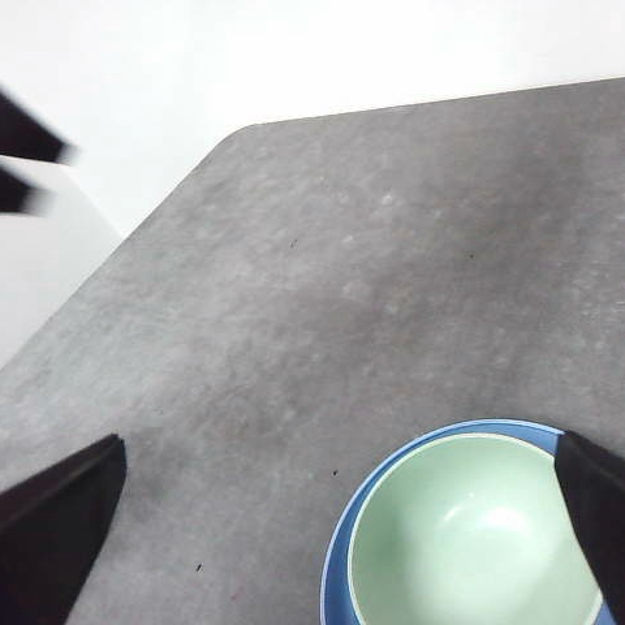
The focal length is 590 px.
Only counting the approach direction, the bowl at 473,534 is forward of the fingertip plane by 0.191 metres.
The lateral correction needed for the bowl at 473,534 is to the right.
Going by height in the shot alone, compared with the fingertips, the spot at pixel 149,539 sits lower.
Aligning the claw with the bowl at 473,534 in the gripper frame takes 0.084 metres to the right and 0.194 metres down.
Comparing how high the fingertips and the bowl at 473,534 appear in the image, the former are higher.
